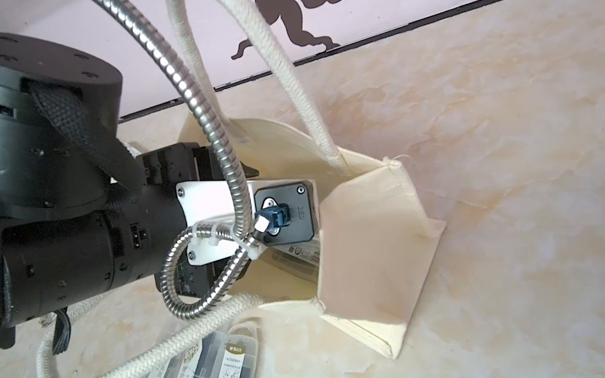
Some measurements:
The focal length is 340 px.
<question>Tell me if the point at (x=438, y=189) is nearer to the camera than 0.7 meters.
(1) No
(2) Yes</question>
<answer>(2)</answer>
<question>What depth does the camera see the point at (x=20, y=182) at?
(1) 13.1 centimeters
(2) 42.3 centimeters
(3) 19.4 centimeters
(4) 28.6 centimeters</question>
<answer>(1)</answer>
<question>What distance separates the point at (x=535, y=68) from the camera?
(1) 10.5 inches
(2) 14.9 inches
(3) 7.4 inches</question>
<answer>(2)</answer>
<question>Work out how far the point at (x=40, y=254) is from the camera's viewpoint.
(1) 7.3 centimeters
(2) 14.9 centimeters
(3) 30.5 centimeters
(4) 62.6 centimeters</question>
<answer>(2)</answer>
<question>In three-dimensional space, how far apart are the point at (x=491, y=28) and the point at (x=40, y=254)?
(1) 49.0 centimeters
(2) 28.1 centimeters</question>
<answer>(1)</answer>
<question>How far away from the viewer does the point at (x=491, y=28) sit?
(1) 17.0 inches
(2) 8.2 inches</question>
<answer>(1)</answer>
